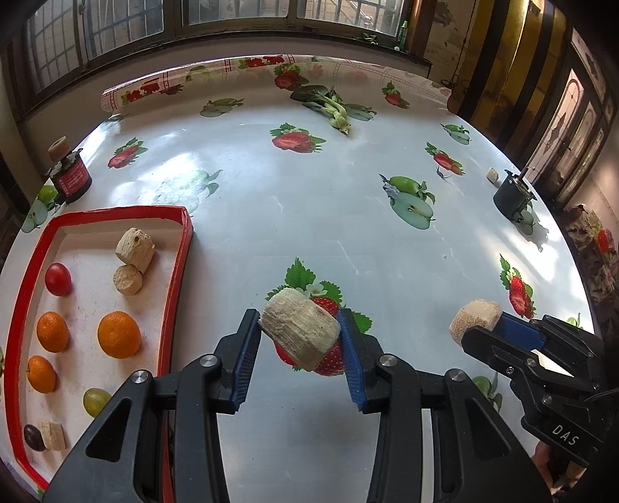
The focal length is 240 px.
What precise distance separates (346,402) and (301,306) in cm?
8.9

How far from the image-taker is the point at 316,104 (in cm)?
36.3

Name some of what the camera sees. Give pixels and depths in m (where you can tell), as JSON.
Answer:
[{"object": "red tomato", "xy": [58, 279]}, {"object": "dark grape", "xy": [34, 438]}, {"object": "black cylinder", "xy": [513, 199]}, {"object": "bok choy", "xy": [329, 106], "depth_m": 0.349}, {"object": "green grape", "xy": [97, 402]}, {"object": "red-rimmed tray", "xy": [182, 252], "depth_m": 0.165}]

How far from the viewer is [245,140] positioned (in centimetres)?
29.9

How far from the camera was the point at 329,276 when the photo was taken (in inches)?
7.59

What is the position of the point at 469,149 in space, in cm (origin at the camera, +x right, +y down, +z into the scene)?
(37.8, -22.8, 38.5)

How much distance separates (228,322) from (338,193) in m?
0.17

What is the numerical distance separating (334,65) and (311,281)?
502mm

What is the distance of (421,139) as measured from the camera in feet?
1.21

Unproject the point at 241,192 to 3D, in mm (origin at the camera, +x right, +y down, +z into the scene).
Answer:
(-58, -63, 238)

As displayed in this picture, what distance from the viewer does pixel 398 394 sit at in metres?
0.06

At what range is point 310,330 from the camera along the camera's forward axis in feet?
0.34

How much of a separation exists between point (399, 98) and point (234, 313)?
2.006ft

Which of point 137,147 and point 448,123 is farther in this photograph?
point 448,123

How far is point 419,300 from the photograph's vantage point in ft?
0.61

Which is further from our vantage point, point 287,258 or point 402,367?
point 287,258

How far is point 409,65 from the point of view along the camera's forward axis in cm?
88.2

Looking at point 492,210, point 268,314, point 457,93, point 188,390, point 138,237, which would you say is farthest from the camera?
point 457,93
